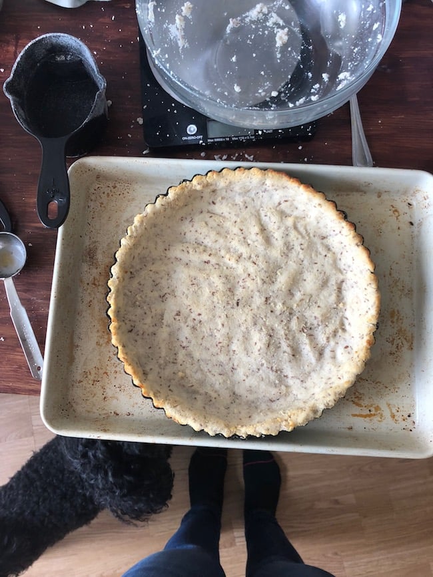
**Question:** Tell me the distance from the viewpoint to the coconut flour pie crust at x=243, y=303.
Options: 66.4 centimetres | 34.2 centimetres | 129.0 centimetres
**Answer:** 66.4 centimetres

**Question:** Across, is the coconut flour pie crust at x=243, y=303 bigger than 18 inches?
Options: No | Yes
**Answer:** No

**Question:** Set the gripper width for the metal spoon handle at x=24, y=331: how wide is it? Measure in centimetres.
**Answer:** 1.4 centimetres

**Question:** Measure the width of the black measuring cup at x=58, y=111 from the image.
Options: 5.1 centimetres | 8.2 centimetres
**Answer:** 8.2 centimetres

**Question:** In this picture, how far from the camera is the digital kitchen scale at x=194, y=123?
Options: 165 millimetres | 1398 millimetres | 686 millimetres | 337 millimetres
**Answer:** 686 millimetres

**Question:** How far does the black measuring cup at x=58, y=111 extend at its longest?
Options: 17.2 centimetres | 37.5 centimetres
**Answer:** 17.2 centimetres

